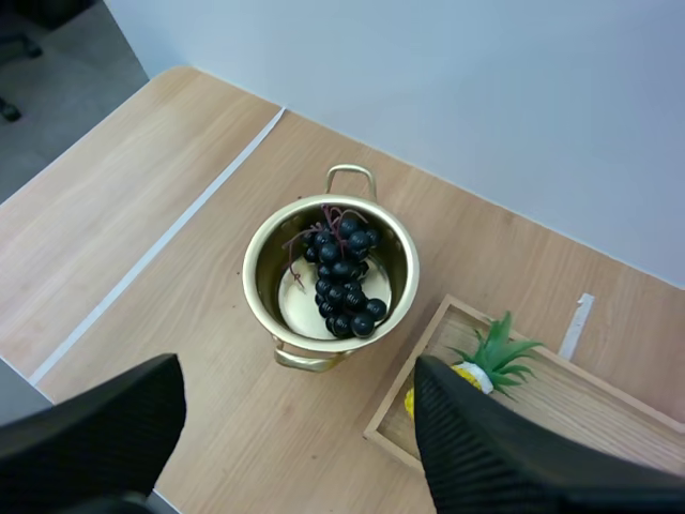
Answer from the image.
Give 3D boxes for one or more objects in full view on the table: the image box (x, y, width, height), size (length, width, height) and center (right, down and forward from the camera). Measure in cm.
- gold metal pot: [243, 164, 177, 208], [17.0, 16.4, 9.5], [-1.0, 1.8, 41.3] cm

